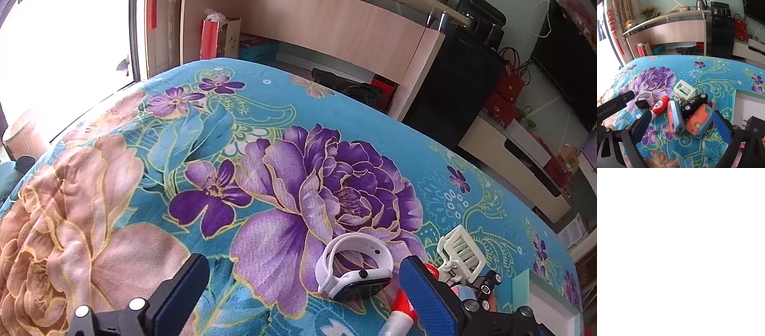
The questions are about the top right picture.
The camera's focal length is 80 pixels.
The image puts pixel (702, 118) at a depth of 14.2 cm.
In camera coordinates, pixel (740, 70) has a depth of 24.4 cm.
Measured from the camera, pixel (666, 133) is 14.1 cm away.
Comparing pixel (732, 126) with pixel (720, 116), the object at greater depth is pixel (720, 116).
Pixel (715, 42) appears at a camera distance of 96.5 cm.
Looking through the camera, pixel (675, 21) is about 113.6 cm away.
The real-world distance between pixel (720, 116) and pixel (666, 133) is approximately 11.8 cm.
